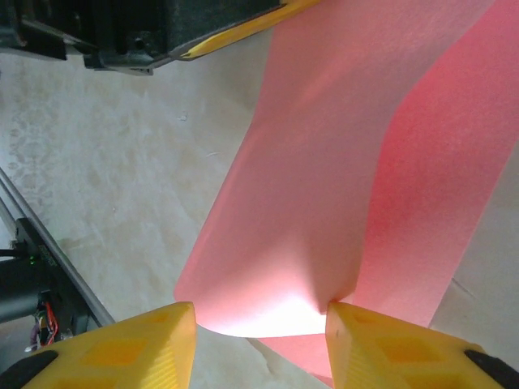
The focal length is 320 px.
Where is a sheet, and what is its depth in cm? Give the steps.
Pixel: (324, 163)
Edges: (251, 124), (482, 212)
Size in pixels = √((482 - 251)² + (212 - 124)²) = 247 px
Actual size ≈ 9.7 cm
Distance = focal length × actual size / size in pixels = 320 × 9.7 / 247 = 12.6 cm
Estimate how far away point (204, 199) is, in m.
0.176
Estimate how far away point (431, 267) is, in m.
0.105
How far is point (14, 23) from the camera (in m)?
0.066
